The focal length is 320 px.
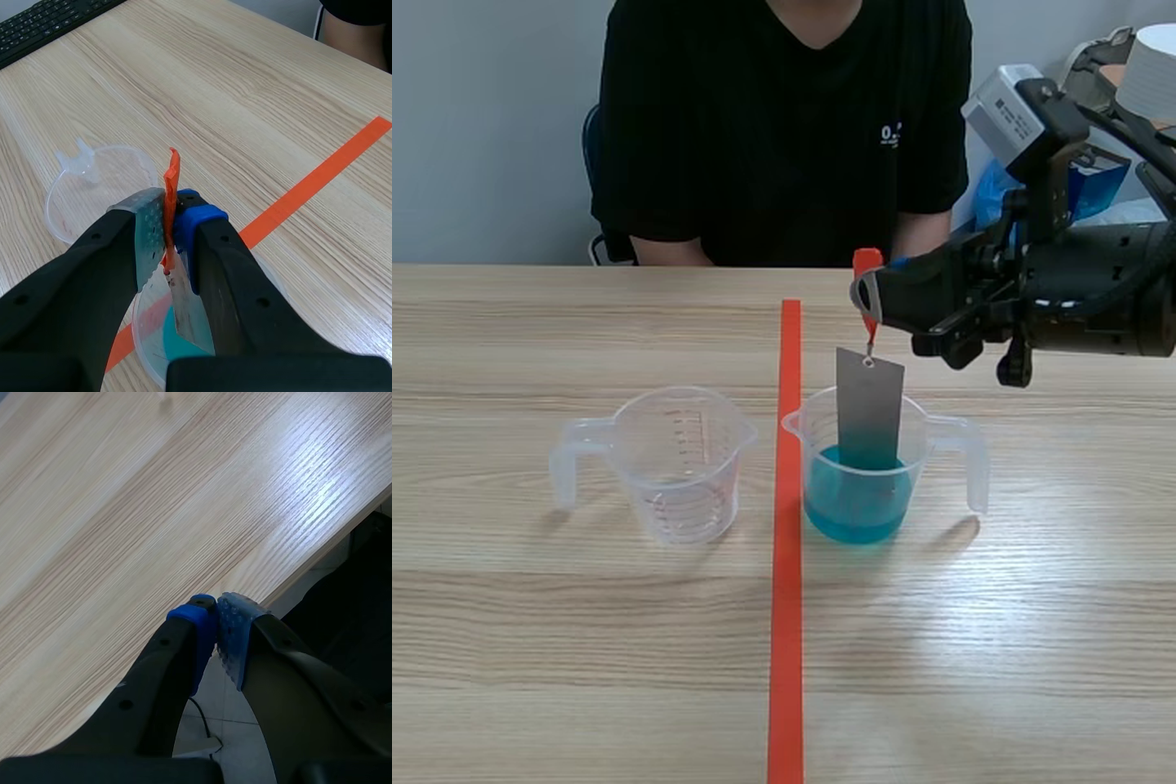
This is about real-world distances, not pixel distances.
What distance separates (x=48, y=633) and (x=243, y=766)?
0.779 metres

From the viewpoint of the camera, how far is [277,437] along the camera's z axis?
28.1 centimetres

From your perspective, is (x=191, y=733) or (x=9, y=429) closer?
(x=9, y=429)

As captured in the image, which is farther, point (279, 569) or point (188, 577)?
point (188, 577)

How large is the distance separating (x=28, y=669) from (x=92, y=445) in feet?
0.897

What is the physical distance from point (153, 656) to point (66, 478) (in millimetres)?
380

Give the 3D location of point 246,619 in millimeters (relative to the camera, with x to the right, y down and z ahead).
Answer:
(16, 10, 101)

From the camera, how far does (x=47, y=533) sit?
1.231 ft

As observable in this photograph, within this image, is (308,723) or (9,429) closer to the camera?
(308,723)

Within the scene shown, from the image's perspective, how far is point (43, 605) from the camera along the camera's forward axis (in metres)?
0.337

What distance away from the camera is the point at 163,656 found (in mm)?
83

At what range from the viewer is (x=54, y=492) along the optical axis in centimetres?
39.7

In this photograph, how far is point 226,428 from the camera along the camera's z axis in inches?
12.17

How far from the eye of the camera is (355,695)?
6.8cm

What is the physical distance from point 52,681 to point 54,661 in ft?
0.060

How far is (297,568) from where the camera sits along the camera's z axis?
9.21 inches

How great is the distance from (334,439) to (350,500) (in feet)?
0.195

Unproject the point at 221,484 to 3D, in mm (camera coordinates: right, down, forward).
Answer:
(23, -93, 290)

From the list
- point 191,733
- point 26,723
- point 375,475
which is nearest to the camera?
point 375,475

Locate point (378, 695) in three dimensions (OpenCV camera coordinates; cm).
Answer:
(21.5, 12.7, 37.6)

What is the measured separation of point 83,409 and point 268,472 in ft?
0.998

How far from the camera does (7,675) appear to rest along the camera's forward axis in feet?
1.065

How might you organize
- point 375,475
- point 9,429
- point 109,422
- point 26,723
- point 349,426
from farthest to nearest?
point 9,429 → point 109,422 → point 26,723 → point 349,426 → point 375,475
